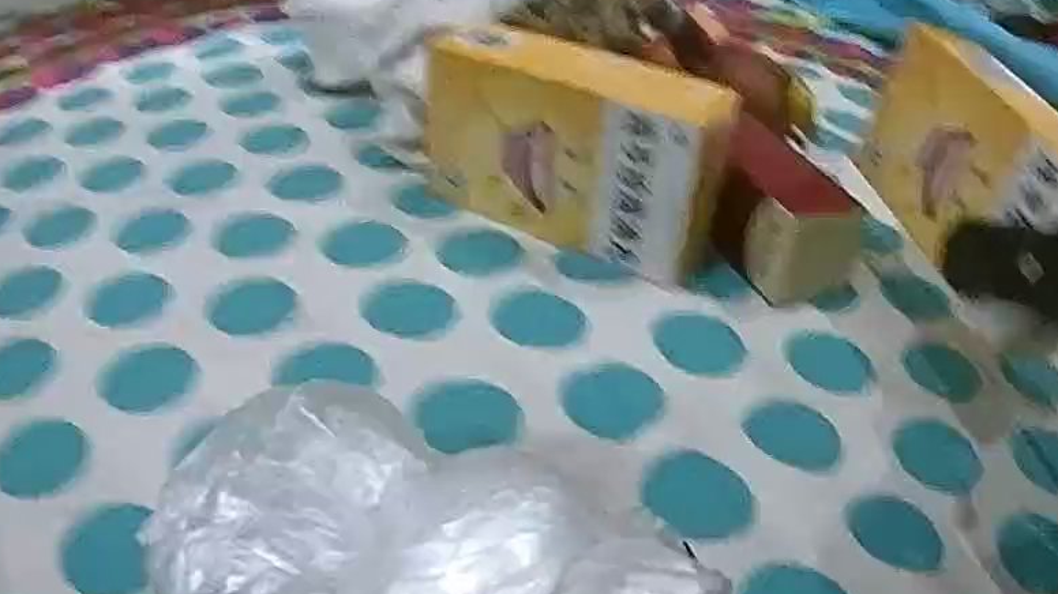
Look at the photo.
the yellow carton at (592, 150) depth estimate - 217 mm
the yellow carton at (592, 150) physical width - 55 mm
